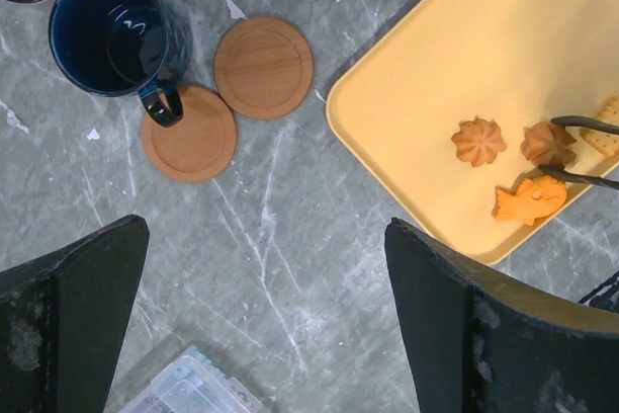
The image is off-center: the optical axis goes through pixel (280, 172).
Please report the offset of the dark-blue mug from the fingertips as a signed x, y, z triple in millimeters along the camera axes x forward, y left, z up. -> (244, 140, 141)
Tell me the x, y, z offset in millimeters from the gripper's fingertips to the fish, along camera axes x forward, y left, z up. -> (232, -234, -5)
